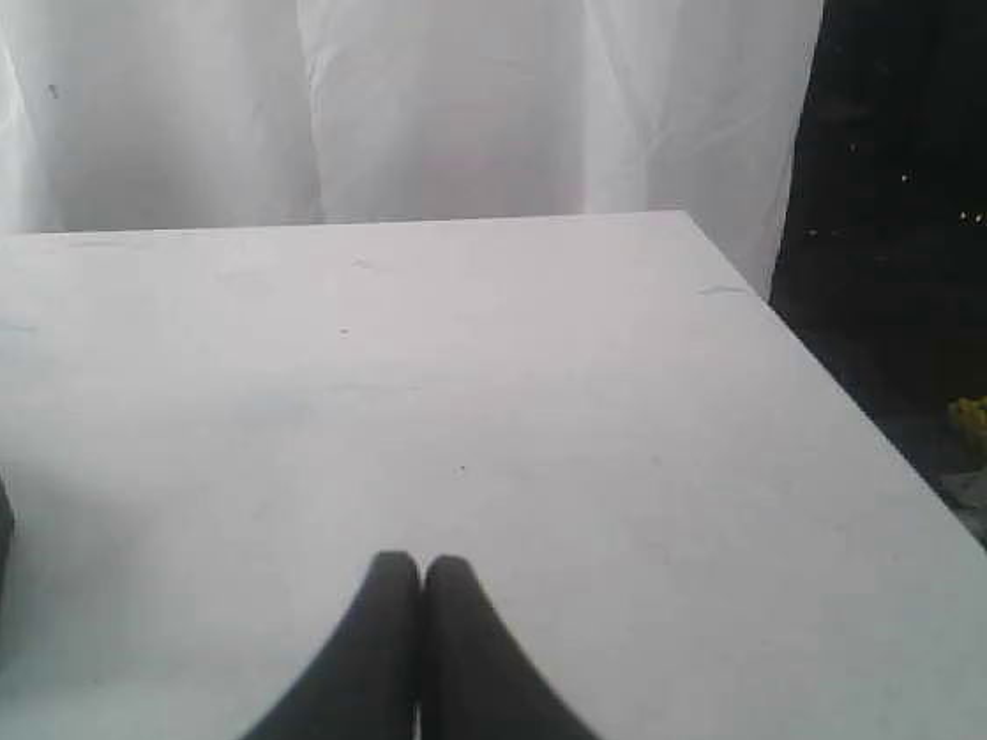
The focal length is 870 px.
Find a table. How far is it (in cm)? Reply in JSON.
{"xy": [475, 354], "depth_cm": 53.1}
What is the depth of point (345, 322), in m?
0.573
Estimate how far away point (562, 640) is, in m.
0.355
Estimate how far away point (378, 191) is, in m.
0.753
